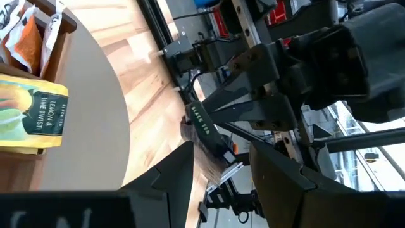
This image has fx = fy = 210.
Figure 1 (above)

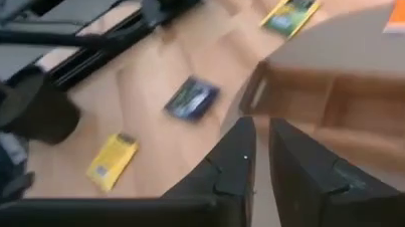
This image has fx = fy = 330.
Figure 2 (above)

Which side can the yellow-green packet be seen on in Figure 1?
Left

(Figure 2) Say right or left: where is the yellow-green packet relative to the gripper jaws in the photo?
Left

